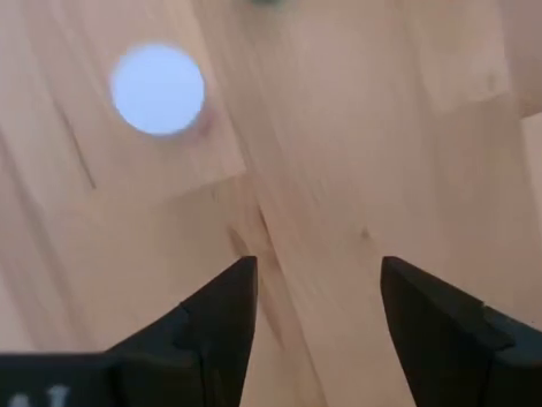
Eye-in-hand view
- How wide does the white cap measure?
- approx. 2.5 cm
